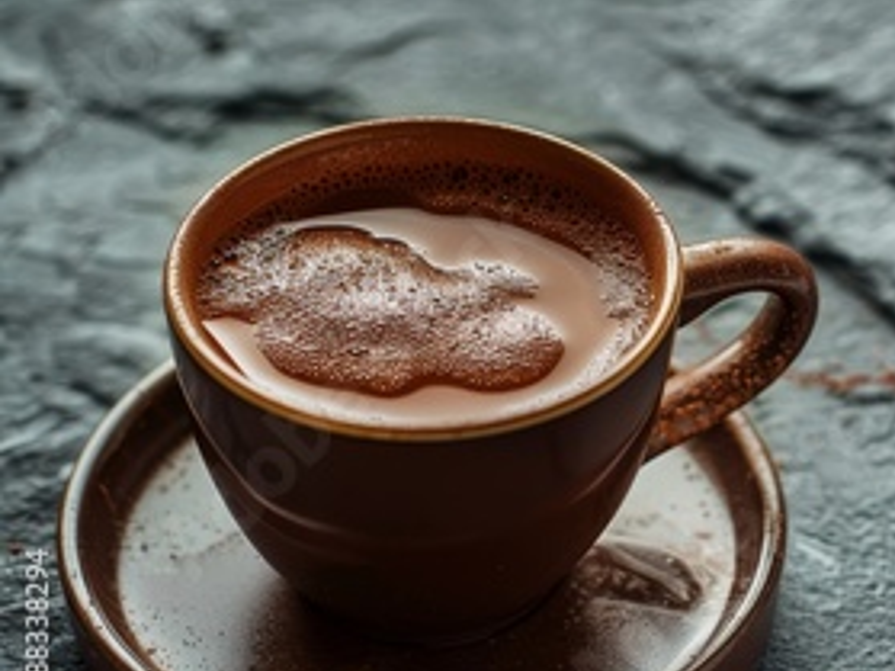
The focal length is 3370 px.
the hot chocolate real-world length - 3 inches
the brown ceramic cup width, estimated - 3 inches
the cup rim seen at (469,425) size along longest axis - 4 inches
